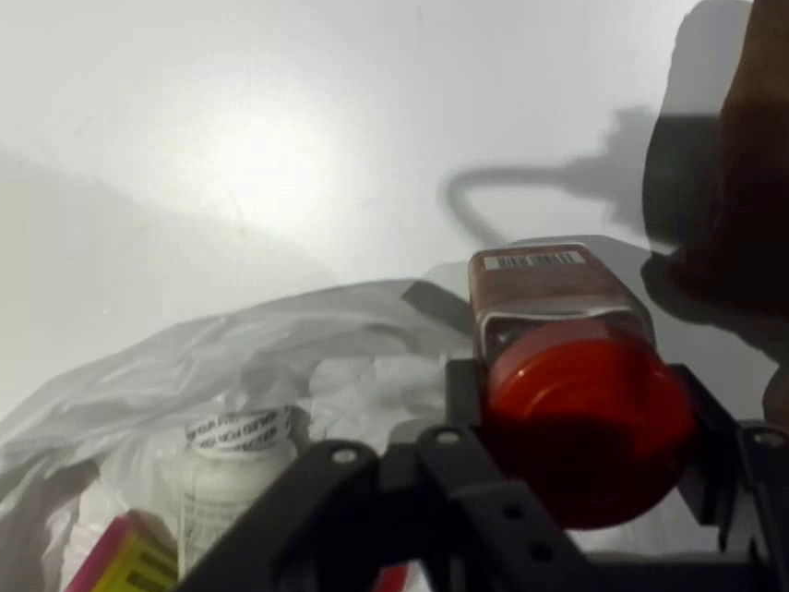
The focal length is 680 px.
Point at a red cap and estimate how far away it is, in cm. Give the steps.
Location: (588, 422)
Endpoints: (513, 343), (664, 494)
Span in pixels = sqrt((664 - 513)**2 + (494 - 343)**2) = 214 px
True span ~ 4.4 cm
Depth = focal length * true span / span in pixels = 680 * 4.4 / 214 = 14.0 cm
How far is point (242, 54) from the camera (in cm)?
26.7
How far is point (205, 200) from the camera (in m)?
0.280
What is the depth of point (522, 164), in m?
0.271
